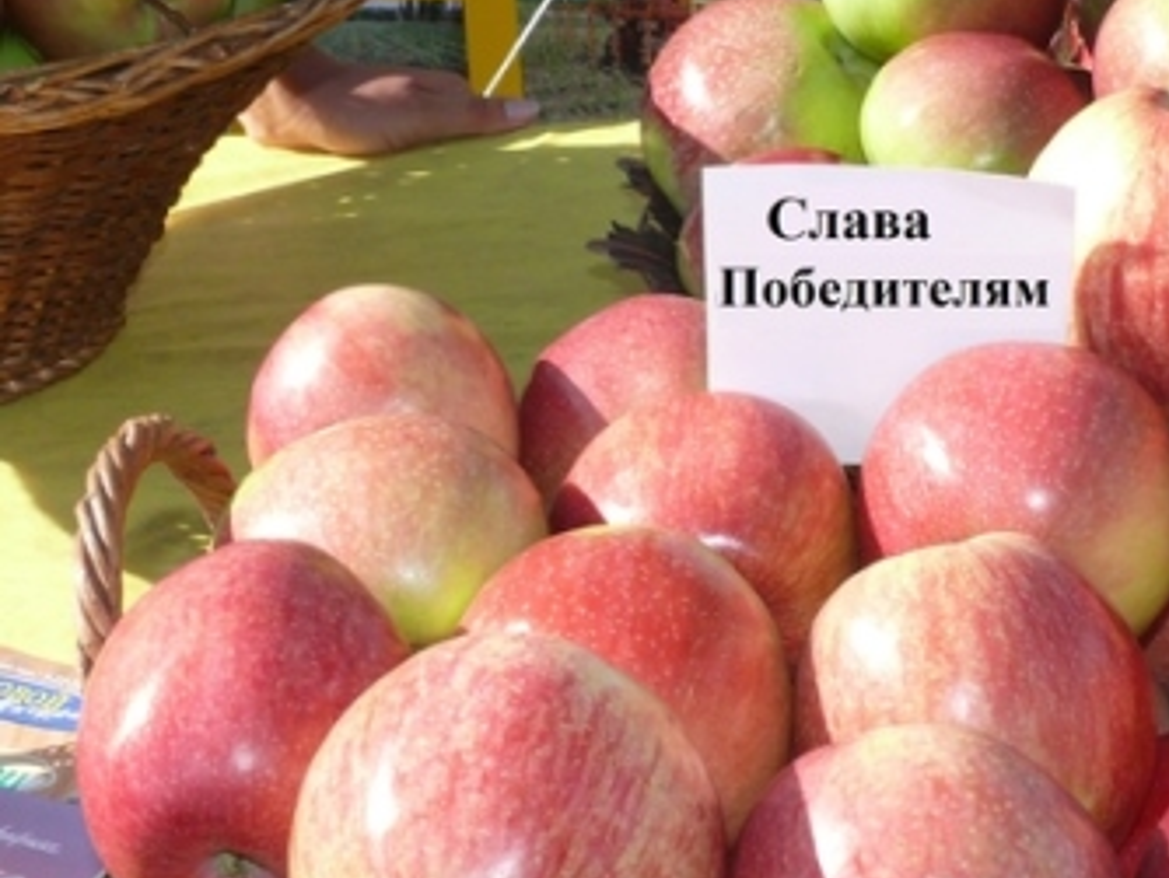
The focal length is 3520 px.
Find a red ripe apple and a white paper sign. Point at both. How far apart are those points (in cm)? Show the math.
Red ripe apple: pixel (505, 872), depth: about 68.0 cm
White paper sign: pixel (873, 281), depth: about 90.2 cm
Difference across the image: about 15.2 cm
Depth difference = 90.2 - 68.0 = 22.2 cm
Straight-line distance = sqrt(difference across the image^2 + depth difference^2) = sqrt(15.2^2 + 22.2^2) = 26.9 cm
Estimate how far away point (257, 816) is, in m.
0.740
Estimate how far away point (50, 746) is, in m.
0.937
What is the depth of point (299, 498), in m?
0.831
